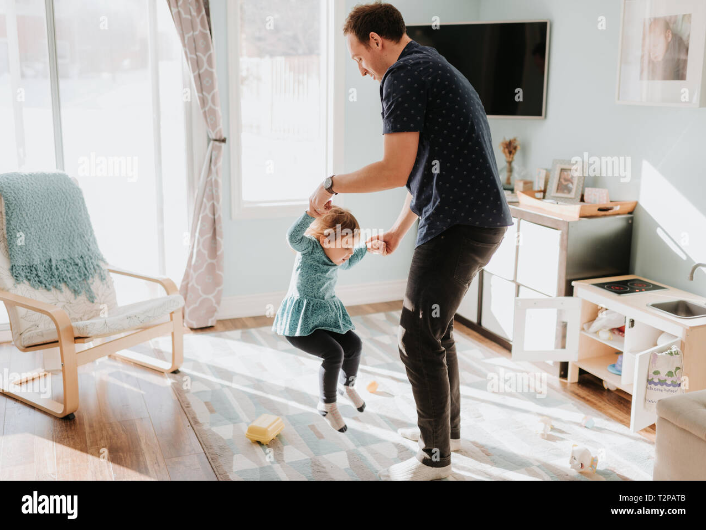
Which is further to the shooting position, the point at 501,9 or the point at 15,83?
the point at 501,9

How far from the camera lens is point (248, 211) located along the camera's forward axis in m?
4.13

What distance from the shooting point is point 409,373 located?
87.3 inches

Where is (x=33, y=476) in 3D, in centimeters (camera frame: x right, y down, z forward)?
(-110, 73, 239)

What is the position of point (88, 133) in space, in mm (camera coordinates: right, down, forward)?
(-1422, -707, 3708)

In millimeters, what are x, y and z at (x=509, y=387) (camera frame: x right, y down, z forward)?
(724, 569, 3199)

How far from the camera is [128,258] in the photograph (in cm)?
395

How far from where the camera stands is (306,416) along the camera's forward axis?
113 inches

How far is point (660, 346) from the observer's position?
2.62 m

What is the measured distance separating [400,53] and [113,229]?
7.68ft

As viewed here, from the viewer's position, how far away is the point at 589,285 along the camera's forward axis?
3.17 m

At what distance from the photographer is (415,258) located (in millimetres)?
2168

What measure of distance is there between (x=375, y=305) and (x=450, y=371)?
208cm

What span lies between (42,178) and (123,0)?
1.11m

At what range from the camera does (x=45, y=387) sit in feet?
10.2

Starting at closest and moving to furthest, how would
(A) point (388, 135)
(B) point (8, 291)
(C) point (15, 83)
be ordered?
(A) point (388, 135) → (B) point (8, 291) → (C) point (15, 83)

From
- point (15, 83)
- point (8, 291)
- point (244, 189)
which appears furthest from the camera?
point (244, 189)

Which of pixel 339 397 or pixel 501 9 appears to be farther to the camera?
pixel 501 9

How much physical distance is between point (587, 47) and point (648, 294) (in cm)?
132

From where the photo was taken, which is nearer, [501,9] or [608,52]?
[608,52]

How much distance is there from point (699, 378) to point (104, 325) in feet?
7.93

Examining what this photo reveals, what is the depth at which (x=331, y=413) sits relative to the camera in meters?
2.68

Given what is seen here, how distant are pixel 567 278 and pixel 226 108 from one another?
2107 millimetres
